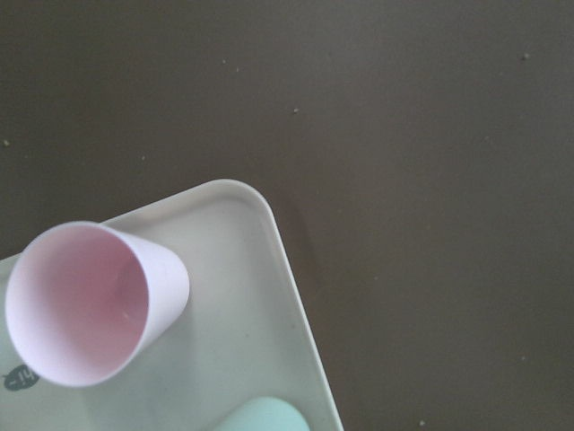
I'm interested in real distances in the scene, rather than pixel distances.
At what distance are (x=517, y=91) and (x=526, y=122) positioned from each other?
21mm

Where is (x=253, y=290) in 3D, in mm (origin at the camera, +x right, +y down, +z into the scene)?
(-23, 50, 272)

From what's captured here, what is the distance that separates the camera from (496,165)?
0.263 metres

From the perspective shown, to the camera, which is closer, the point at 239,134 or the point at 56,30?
the point at 239,134

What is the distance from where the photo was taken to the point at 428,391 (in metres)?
0.257

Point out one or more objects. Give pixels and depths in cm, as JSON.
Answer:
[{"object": "green cup", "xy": [265, 417], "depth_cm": 25.4}, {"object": "pink cup", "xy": [81, 302], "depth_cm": 24.7}]

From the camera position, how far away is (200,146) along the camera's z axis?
0.941 feet

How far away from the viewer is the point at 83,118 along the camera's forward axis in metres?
0.298

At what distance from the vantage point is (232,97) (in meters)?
0.287

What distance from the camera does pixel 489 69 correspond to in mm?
269

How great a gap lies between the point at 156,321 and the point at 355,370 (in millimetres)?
130

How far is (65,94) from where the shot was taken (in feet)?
0.990

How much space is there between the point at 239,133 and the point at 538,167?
19.4 cm

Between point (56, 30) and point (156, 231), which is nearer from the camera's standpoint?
point (156, 231)

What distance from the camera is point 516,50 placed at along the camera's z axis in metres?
0.268

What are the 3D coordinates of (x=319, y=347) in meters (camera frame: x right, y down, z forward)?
(0.020, 0.086, 0.266)

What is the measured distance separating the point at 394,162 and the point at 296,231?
78 mm

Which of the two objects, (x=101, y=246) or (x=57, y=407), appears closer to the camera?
(x=101, y=246)
